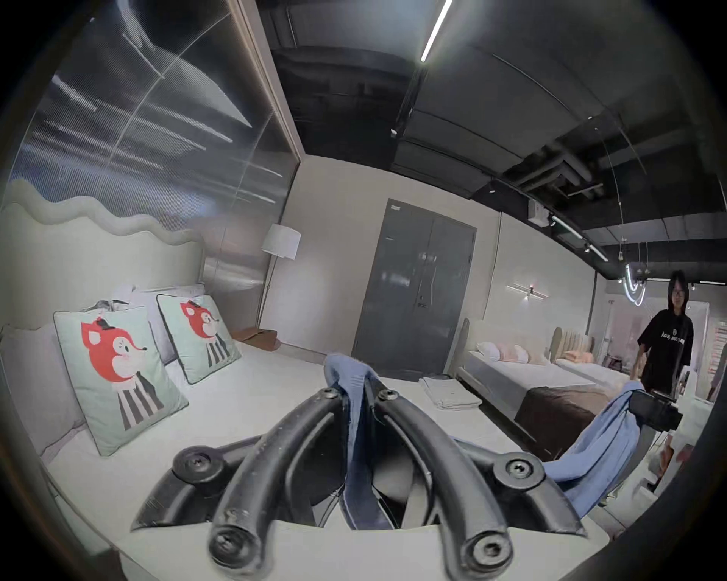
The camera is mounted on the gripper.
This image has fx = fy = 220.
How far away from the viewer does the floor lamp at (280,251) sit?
Somewhere near 201.9cm.
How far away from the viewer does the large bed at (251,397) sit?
Somewhere near 74.7cm.
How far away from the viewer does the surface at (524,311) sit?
Somewhere near 306.0cm.
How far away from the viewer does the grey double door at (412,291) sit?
Somewhere near 293.3cm.
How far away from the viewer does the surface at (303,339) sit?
Somewhere near 282.2cm.
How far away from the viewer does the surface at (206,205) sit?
Somewhere near 118.5cm.
